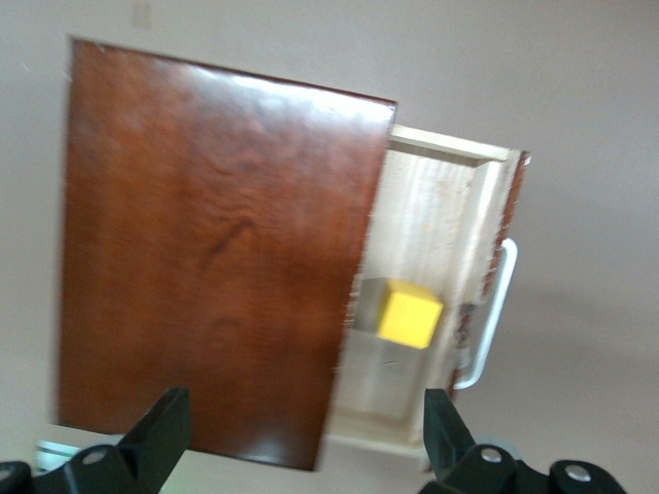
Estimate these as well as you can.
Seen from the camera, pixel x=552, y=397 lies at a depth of 58.3 centimeters.
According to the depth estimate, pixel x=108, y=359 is 36.0 centimeters from the camera.
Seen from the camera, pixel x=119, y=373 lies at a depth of 36.2 centimeters.
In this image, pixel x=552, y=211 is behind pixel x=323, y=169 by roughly 20.8 centimeters.
